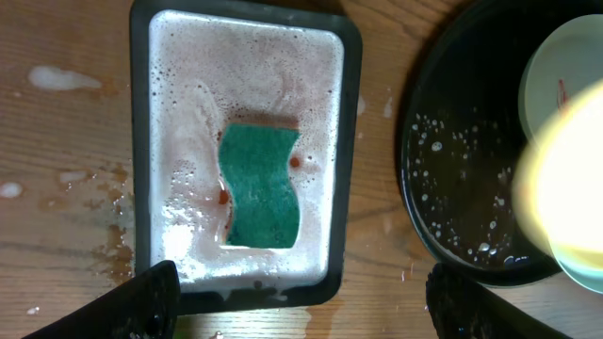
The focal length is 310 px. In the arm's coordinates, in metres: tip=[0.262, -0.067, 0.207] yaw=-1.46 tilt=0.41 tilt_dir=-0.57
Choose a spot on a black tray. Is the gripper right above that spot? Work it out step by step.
Black tray: at (248, 299)
Spot straight below the gripper: (249, 179)
Offset right in the image: about -0.003 m
Offset up in the image: about -0.122 m
Image right, in the arm's axes = (cos(yaw), sin(yaw)) = (cos(-1.46), sin(-1.46)) = (0.111, -0.994)
Image up, in the arm's axes = (-sin(yaw), cos(yaw)) = (0.994, 0.111)
Move = offset right * image right + offset up * image up = -0.003 * (0.111, -0.994) + (-0.122) * (0.994, 0.111) = (-0.122, -0.011) m
Target = tip + move = (0.262, -0.067) + (-0.122, -0.011) = (0.140, -0.078) m
Length of the move = sqrt((-0.122)^2 + (-0.011)^2) = 0.122 m
Lined up (within 0.02 m)? 0.122 >= 0.02, so no
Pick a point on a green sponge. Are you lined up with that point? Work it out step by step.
Green sponge: at (256, 146)
Spot straight below the gripper: (249, 179)
Offset right in the image: about 0.007 m
Offset up in the image: about 0.028 m
Image right, in the arm's axes = (cos(yaw), sin(yaw)) = (cos(-1.46), sin(-1.46)) = (0.111, -0.994)
Image up, in the arm's axes = (-sin(yaw), cos(yaw)) = (0.994, 0.111)
Move = offset right * image right + offset up * image up = 0.007 * (0.111, -0.994) + 0.028 * (0.994, 0.111) = (0.029, -0.004) m
Target = tip + move = (0.262, -0.067) + (0.029, -0.004) = (0.291, -0.071) m
Length of the move = sqrt(0.029^2 + (-0.004)^2) = 0.029 m
Lined up (within 0.02 m)? 0.029 >= 0.02, so no
